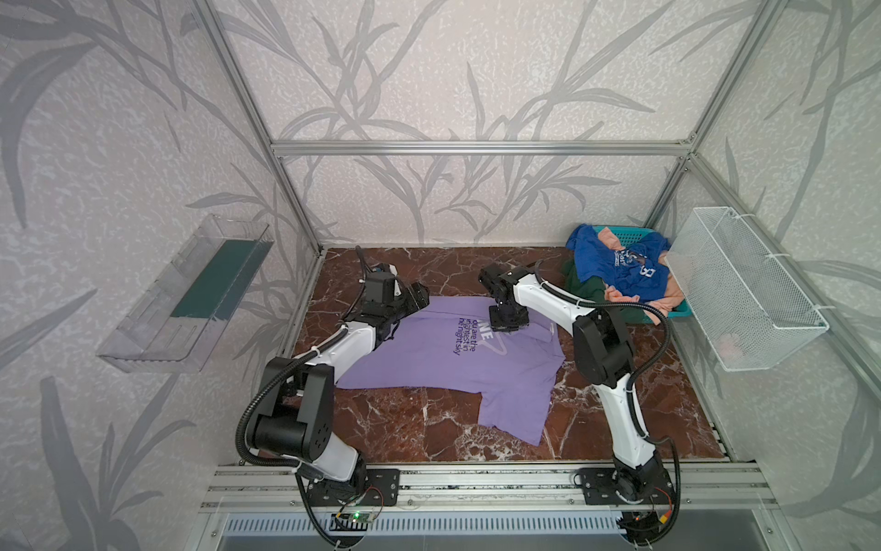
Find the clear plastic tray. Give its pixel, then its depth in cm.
(227, 254), 78.3 cm
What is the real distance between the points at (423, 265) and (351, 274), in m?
0.251
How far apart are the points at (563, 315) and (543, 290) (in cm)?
7.1
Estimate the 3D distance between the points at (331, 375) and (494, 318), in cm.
51.1
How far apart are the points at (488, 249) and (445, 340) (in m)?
0.408
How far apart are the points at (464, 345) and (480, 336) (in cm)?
5.7
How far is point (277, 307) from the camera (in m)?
1.042
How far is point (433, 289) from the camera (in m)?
1.123
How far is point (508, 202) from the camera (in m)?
1.151
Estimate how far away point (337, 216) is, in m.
1.181
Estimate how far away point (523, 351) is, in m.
0.970
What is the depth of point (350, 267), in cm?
118.3
